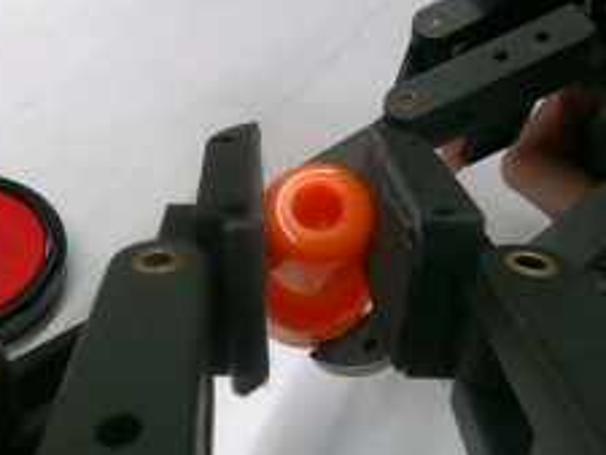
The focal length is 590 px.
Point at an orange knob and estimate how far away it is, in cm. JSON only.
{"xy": [316, 200], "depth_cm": 10.3}
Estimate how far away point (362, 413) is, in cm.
19.2
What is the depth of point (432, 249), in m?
0.083
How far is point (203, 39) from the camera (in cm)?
31.1
